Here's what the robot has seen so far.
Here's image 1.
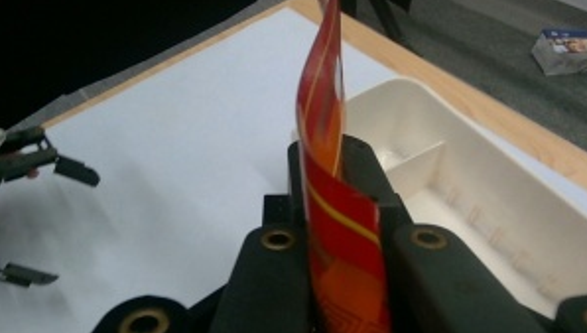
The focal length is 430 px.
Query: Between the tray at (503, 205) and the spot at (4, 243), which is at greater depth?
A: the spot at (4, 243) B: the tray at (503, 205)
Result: A
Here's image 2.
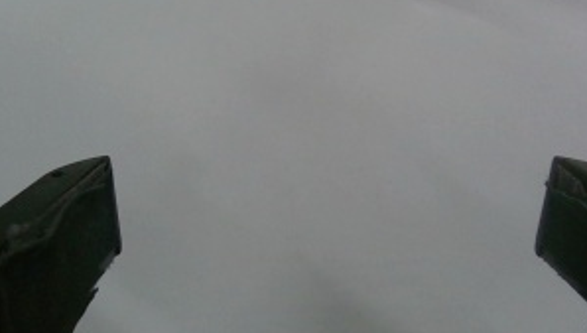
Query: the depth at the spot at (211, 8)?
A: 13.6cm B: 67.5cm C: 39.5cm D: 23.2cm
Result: D
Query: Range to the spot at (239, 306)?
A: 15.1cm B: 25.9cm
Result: A
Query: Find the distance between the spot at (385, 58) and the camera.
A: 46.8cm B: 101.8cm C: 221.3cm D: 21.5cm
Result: D
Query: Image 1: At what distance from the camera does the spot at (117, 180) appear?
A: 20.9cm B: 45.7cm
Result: B
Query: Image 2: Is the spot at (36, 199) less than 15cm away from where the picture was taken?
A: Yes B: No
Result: A
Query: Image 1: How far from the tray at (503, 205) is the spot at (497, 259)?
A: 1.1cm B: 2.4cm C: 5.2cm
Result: C
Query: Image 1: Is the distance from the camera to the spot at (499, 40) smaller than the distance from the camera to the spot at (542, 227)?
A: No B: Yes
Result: A
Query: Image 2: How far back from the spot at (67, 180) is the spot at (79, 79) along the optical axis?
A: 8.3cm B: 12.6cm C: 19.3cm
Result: B
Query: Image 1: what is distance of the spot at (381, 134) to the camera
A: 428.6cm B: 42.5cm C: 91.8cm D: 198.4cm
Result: B
